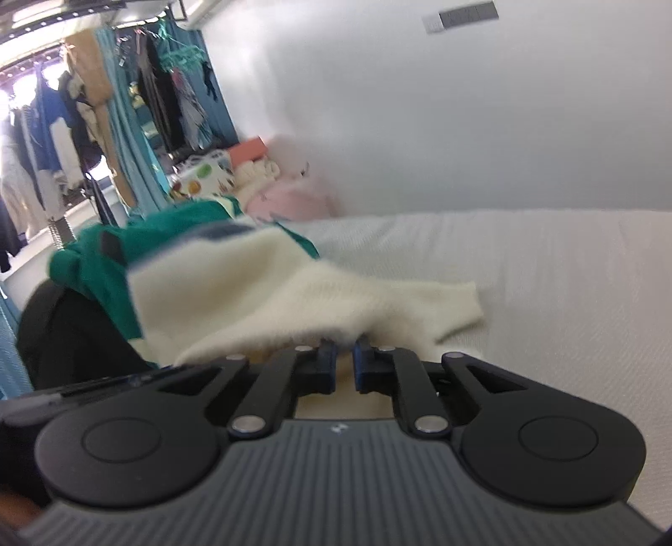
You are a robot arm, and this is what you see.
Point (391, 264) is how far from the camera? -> 55.8 cm
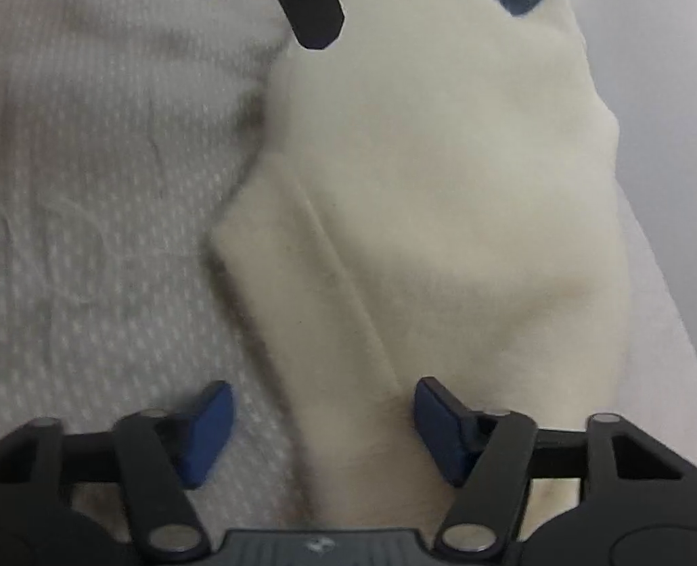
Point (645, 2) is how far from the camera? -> 147.7 cm
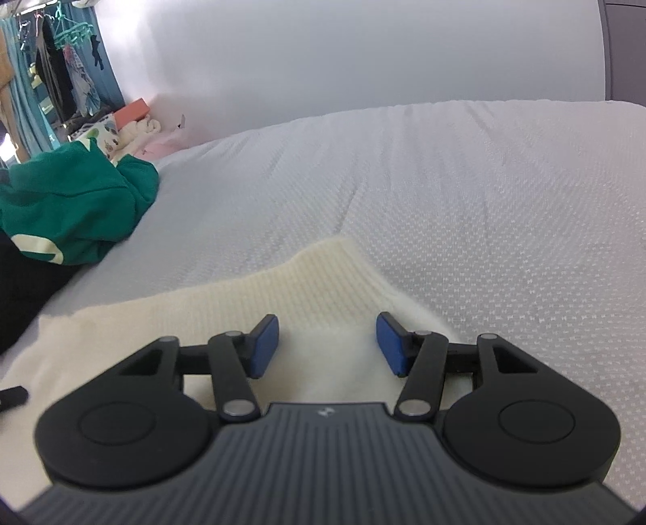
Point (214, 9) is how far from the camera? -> 113.0 cm
